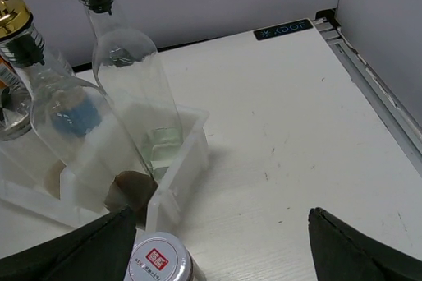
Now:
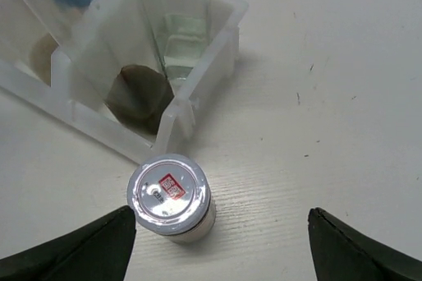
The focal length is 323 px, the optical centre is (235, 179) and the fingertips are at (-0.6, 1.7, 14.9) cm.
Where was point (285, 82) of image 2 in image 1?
[252, 165]
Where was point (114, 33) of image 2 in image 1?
[107, 151]
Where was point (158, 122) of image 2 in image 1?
[146, 211]
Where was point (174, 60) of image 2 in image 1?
[159, 163]
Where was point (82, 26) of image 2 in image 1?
[83, 150]
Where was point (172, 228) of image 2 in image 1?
out of view
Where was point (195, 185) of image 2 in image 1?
[177, 254]
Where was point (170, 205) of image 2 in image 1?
[157, 275]
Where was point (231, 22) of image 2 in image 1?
[196, 127]
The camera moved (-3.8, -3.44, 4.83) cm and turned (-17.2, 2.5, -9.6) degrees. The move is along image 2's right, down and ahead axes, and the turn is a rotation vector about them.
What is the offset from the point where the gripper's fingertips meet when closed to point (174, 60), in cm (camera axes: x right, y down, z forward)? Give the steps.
Same point in image 1: (159, 163)
Lens distortion: small
Without the rotation = (159, 163) rotated by (17.2, -2.5, 9.6) degrees = (151, 46)
Shift in x = 151 − 174 = -23 px
Pixels from centre = 151 − 235 = -84 px
Depth = (focal length × move right − pixels from centre × move ahead) ÷ shift = (323 × (-3.8) − (-84) × 4.83) ÷ (-23) = (-1227.4 − (-405.72)) ÷ (-23) = -821.68 ÷ (-23) = 35.7 cm
Right of the camera = (x − centre x) × depth ÷ focal length = (174 − 235) × 35.7 ÷ 323 = -6.7 cm
Down from the camera = (y − centre y) × depth ÷ focal length = (60 − 179) × 35.7 ÷ 323 = -13.2 cm
From the fingertips = (right, down, depth) − fingertips = (-6.7, -13.2, 35.7) − (-0.6, 1.7, 14.9) = (-6.1, -14.9, 20.8) cm
Would the fingertips close on that exact spot? no
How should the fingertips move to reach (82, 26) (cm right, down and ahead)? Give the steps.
Same point in image 1: (83, 150)
Lens distortion: small
Without the rotation = (83, 150) rotated by (17.2, -2.5, 9.6) degrees = (67, 14)
Shift in x = 67 − 82 = -15 px
Pixels from centre = 67 − 235 = -168 px
Depth = (focal length × move right − pixels from centre × move ahead) ÷ shift = (323 × (-3.8) − (-168) × 4.83) ÷ (-15) = (-1227.4 − (-811.44)) ÷ (-15) = -415.96 ÷ (-15) = 27.7 cm
Right of the camera ≈ -13.3 cm
Down from the camera ≈ -13.2 cm
From the fingertips = (right, down, depth) − fingertips = (-13.3, -13.2, 27.7) − (-0.6, 1.7, 14.9) = (-12.7, -14.9, 12.8) cm
Would the fingertips close on that exact spot? no
